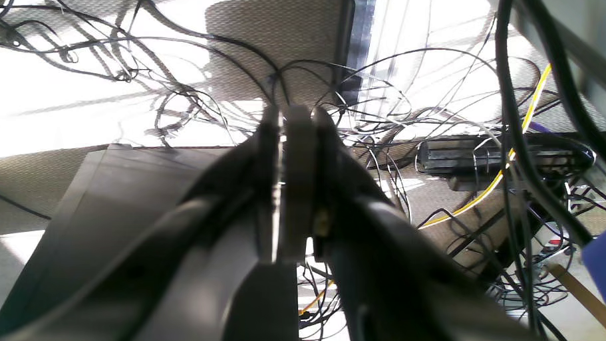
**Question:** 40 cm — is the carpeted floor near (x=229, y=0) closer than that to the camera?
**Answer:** No

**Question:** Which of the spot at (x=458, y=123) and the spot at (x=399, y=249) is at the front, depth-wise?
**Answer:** The spot at (x=399, y=249)

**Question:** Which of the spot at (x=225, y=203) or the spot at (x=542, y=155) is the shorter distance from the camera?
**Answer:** The spot at (x=225, y=203)

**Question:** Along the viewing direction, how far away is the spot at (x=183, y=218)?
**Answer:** 7.5 cm

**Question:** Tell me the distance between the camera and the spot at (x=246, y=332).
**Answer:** 52.0 cm

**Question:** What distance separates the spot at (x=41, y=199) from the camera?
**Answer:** 91.2 cm

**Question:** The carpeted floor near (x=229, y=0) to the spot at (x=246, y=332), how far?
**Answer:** 51.9 cm

